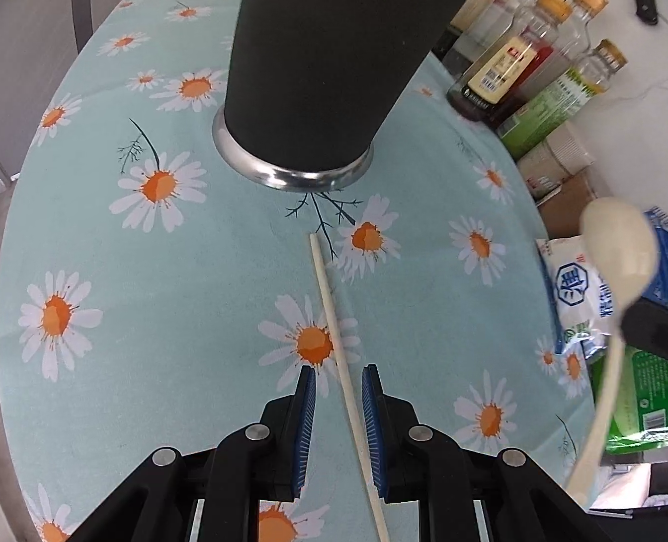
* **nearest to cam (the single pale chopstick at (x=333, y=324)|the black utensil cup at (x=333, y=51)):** the black utensil cup
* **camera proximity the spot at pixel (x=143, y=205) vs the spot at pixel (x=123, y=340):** the spot at pixel (x=123, y=340)
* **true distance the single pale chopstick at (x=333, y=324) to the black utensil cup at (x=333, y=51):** 13.5 cm
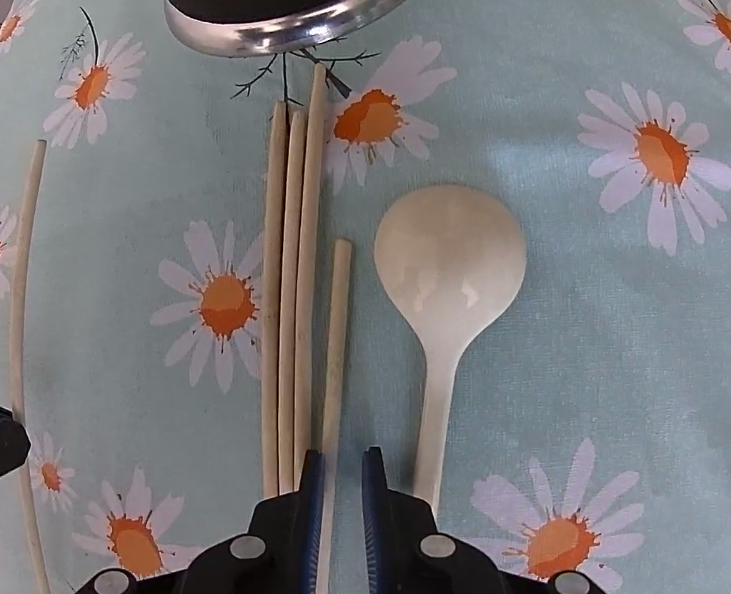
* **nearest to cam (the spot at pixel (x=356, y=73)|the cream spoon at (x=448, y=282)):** the cream spoon at (x=448, y=282)
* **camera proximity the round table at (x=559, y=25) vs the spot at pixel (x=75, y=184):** the round table at (x=559, y=25)
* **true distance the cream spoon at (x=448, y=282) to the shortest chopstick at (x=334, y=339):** 3.8 cm
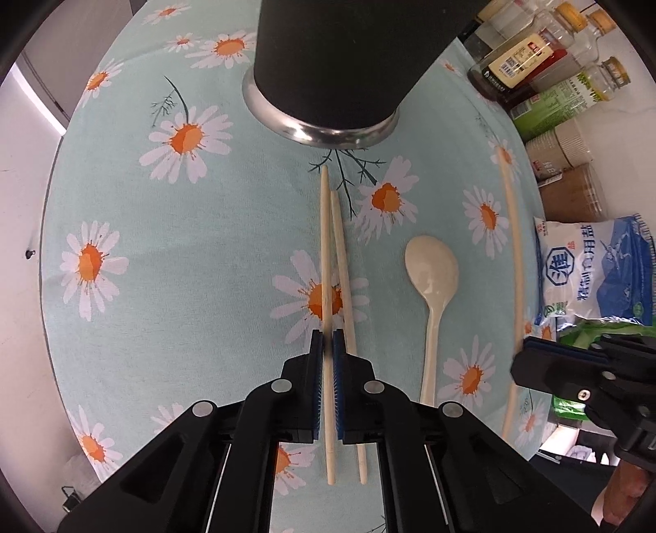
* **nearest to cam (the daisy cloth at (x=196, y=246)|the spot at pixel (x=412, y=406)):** the spot at pixel (x=412, y=406)
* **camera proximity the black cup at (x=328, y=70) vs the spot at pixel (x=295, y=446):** the black cup at (x=328, y=70)
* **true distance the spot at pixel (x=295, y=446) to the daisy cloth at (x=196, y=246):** 12.8 cm
